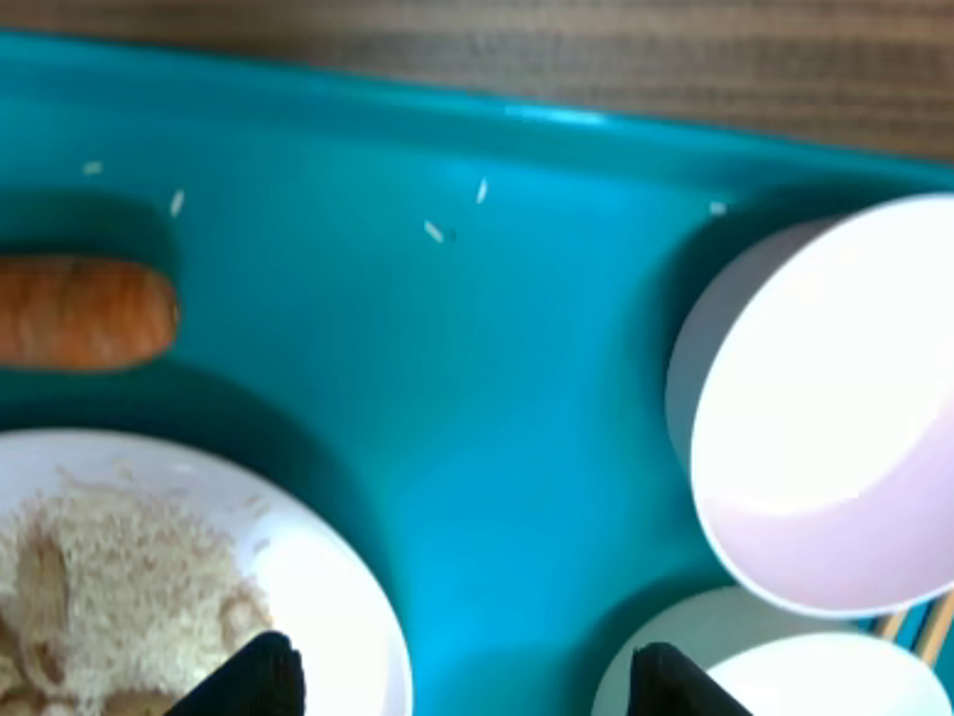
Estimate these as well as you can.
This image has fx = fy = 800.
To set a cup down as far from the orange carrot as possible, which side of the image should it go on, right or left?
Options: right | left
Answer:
right
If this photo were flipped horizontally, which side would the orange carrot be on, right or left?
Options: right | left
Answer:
right
